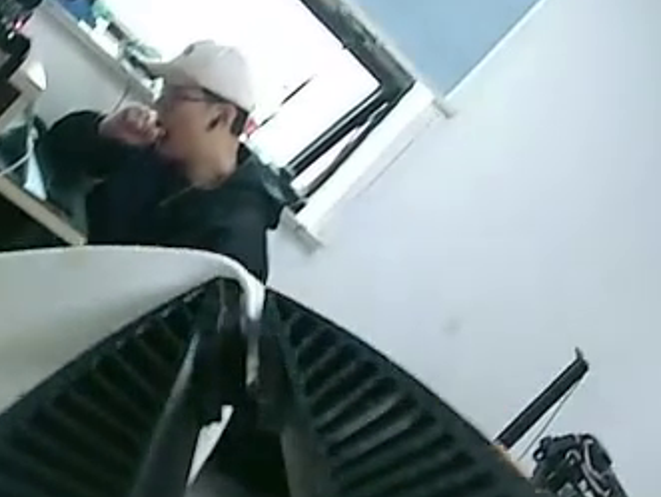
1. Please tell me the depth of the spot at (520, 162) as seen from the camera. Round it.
2.9 m
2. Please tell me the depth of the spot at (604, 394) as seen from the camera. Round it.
3.1 m
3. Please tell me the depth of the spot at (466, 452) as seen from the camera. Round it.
0.1 m
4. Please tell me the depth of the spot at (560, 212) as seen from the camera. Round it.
2.9 m
